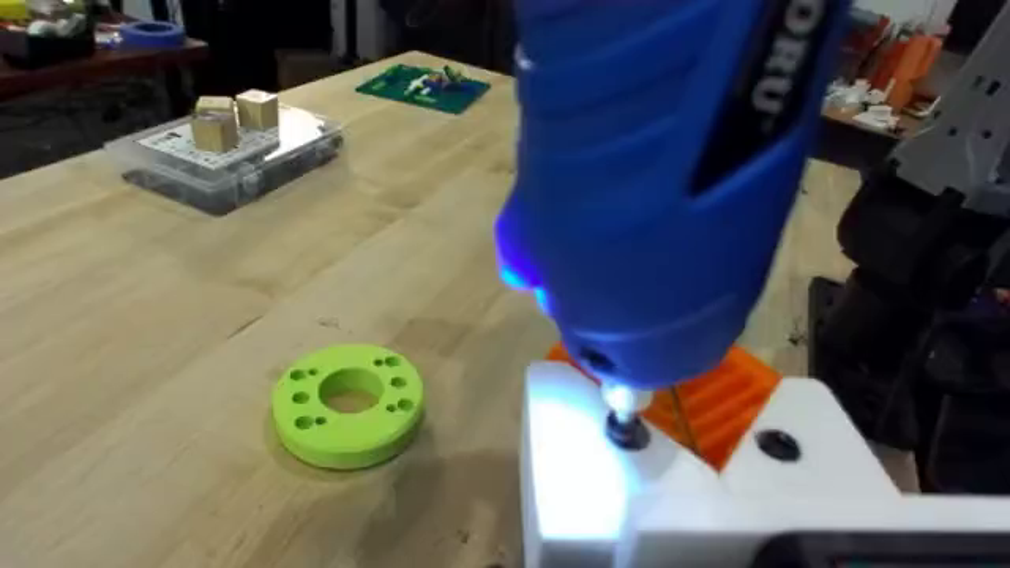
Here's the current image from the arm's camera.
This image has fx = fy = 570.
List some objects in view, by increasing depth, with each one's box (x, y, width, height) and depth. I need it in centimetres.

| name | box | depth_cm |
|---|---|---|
| green plastic ring | [271, 344, 154, 126] | 32.2 |
| clear plastic case | [106, 106, 236, 109] | 53.2 |
| wooden cube | [191, 96, 47, 57] | 53.8 |
| wooden cube | [237, 90, 42, 41] | 59.3 |
| blue tape roll | [120, 22, 66, 27] | 124.1 |

